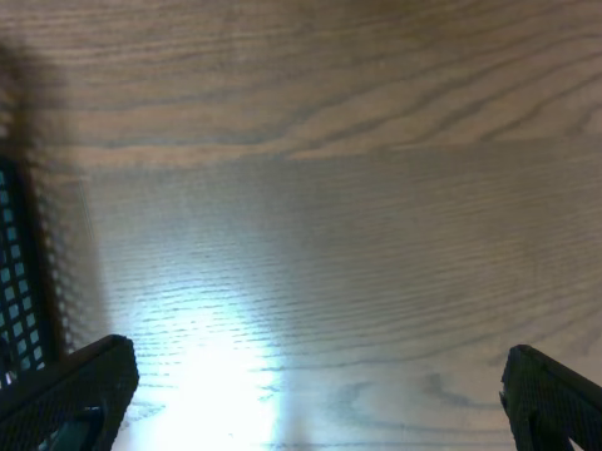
What's the distance to the surface at column 383, row 74 from the camera position? Roughly is fine. Answer in a sentence.
Answer: It's 29cm away.
If you stretched a string from the surface at column 383, row 74 straight to the surface at column 58, row 343, how long would it be? Roughly is fine. Tell me briefly.
Answer: roughly 31cm
camera to the surface at column 334, row 135 distance pls
Roughly is fine. Tell me briefly.
Answer: Roughly 29cm from the viewpoint.
Distance of the surface at column 423, row 216 from the lens? Roughly is fine. Answer in a sentence.
Answer: The surface at column 423, row 216 sits about 30cm away.
dist the surface at column 423, row 216 to the surface at column 334, row 135? Roughly is fine. Tell me briefly.
Answer: ~9cm
